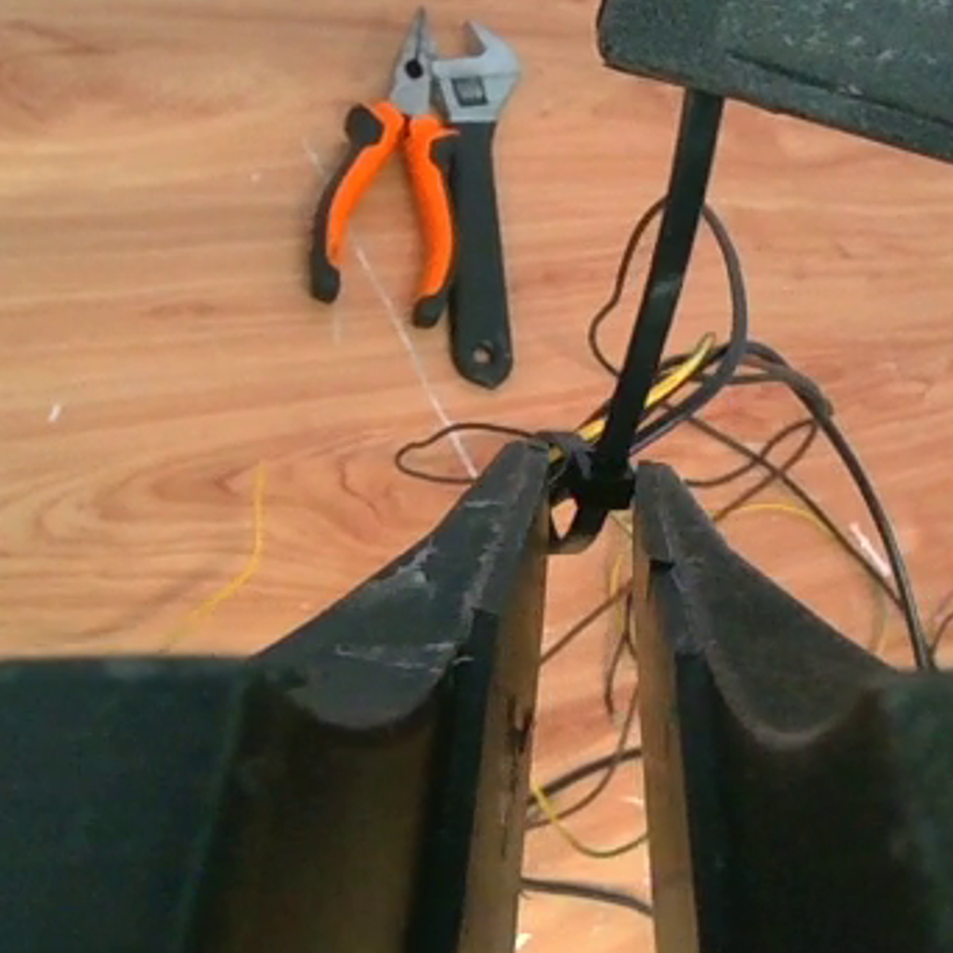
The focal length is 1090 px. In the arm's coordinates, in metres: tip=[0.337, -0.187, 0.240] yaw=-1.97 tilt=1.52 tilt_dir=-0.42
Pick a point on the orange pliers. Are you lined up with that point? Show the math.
Orange pliers: pixel (399, 121)
Going straight down, the gripper lands at: (289, 824)
Offset right in the image ~ -0.010 m, after correcting for the viewing angle (in raw pixels, the point is right of the landing spot)
Offset up in the image ~ 0.265 m
Image right, in the arm's axes = (cos(yaw), sin(yaw)) = (cos(-1.97), sin(-1.97)) = (-0.389, -0.921)
Image up, in the arm's axes = (-sin(yaw), cos(yaw)) = (0.921, -0.389)
Move = offset right * image right + offset up * image up = -0.010 * (-0.389, -0.921) + 0.265 * (0.921, -0.389) = (0.248, -0.094) m
Goal = tip + move = (0.337, -0.187) + (0.248, -0.094) = (0.585, -0.281) m
Distance to move = sqrt(0.248**2 + (-0.094)**2) = 0.265 m
Lined up (within 0.02 m)? 0.265 >= 0.02, so no
